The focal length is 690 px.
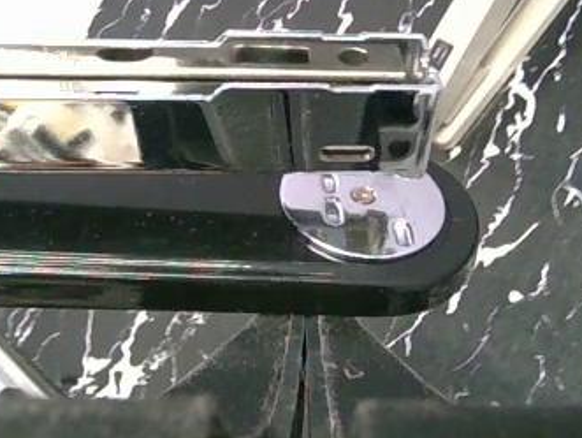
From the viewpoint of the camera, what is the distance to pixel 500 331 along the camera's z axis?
0.345 metres

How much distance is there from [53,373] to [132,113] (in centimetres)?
47.7

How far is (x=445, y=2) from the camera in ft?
1.392

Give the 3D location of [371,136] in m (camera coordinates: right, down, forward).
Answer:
(0.011, -0.012, 0.095)

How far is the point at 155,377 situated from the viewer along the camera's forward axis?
1.529 feet

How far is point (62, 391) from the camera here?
515 mm

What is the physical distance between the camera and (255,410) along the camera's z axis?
7.7cm

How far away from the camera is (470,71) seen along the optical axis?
14.54 inches

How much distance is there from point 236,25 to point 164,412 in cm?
52.0

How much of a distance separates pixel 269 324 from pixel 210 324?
34.7 centimetres

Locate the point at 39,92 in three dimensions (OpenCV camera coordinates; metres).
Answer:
(-0.034, -0.017, 0.095)

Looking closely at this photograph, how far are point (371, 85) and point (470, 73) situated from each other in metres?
0.299

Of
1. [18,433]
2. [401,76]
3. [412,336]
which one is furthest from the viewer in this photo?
[412,336]

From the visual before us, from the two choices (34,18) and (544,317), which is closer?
(544,317)

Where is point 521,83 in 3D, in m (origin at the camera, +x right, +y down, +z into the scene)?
(0.129, -0.076, 0.378)

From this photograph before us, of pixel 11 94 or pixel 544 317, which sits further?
pixel 544 317

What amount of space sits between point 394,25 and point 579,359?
0.237 metres

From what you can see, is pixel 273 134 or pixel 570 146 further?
pixel 570 146

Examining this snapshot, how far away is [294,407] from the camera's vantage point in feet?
0.260

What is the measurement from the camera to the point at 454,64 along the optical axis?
35.9 centimetres

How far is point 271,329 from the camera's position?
110 millimetres

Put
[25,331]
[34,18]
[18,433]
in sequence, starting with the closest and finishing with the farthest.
1. [18,433]
2. [25,331]
3. [34,18]

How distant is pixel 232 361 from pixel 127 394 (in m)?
0.406
